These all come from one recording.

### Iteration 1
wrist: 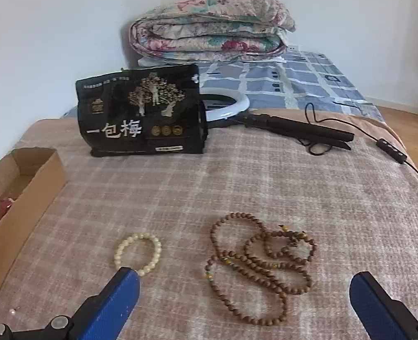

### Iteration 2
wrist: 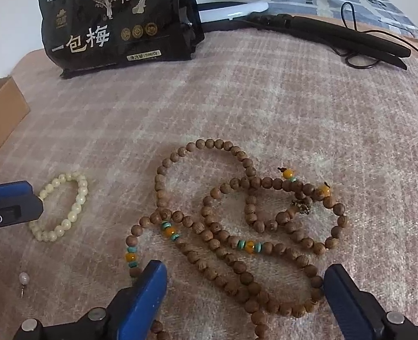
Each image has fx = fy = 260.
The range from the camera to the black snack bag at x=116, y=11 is 259 mm.
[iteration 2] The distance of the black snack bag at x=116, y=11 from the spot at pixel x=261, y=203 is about 289 mm.
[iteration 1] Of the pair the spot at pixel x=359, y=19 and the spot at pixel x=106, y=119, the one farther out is the spot at pixel x=359, y=19.
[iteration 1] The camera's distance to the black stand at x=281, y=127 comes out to 463 mm.
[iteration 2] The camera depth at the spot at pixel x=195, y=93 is 230 mm.
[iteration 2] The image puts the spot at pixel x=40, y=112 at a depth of 287 mm.
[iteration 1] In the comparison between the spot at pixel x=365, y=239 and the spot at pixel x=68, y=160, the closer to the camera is the spot at pixel x=365, y=239.
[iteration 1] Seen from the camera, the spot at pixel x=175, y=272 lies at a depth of 249 mm.
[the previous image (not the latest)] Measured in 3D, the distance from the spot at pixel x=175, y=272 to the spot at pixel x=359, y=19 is 1685 mm.
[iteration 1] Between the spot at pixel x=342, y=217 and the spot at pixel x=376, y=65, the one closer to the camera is the spot at pixel x=342, y=217.
